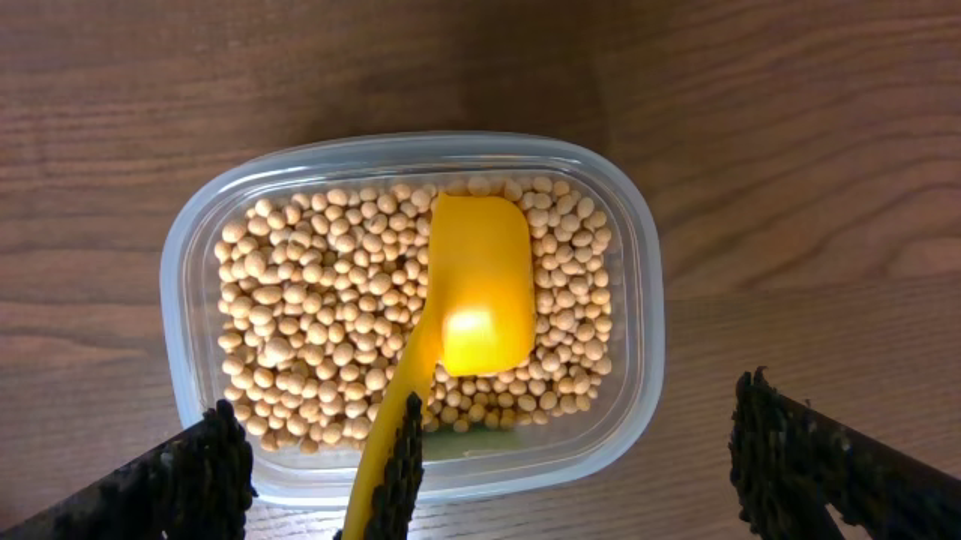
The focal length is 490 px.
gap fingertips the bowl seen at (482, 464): 81 millimeters
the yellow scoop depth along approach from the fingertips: 59 millimeters
